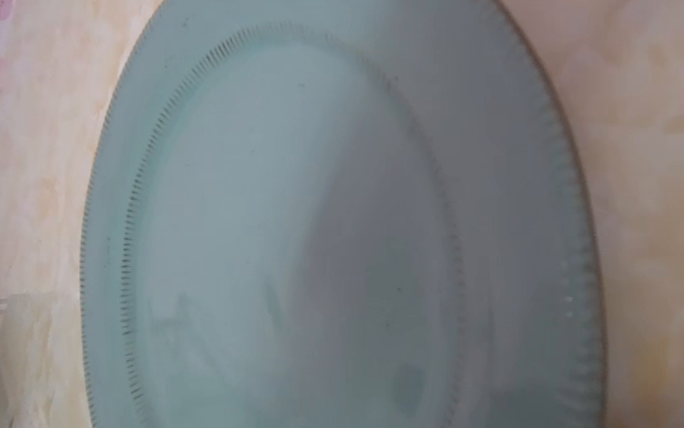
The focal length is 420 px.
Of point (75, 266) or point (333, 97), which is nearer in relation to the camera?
point (333, 97)

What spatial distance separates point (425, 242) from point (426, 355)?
0.026m

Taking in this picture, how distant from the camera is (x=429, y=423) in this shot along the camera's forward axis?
0.327 ft

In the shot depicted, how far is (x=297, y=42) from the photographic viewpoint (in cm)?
13.7

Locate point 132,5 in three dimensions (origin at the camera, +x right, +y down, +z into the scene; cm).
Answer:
(-11.1, -10.3, 23.6)

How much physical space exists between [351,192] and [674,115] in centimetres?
7.6

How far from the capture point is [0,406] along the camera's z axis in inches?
14.08

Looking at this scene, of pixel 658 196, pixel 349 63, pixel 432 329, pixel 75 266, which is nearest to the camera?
pixel 658 196

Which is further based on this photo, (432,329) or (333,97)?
(333,97)

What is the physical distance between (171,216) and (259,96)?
6.8 centimetres

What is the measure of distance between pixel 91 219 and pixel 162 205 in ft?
0.206

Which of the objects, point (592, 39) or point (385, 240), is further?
point (385, 240)

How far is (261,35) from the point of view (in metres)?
0.148

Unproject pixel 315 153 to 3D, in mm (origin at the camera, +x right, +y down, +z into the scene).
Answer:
(-8, -17, 132)

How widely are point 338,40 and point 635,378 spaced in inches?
4.24

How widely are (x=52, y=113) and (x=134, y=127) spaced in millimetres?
150

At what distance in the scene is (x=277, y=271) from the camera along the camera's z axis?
0.141 metres

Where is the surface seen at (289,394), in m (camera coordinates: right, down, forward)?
(-0.017, 0.054, 0.134)

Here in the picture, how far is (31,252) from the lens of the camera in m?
0.325

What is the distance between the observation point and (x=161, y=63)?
18.8 centimetres

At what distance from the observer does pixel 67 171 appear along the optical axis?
0.285m

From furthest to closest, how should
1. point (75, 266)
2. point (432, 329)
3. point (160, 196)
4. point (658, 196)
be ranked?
1. point (75, 266)
2. point (160, 196)
3. point (432, 329)
4. point (658, 196)

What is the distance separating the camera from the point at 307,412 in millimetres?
129
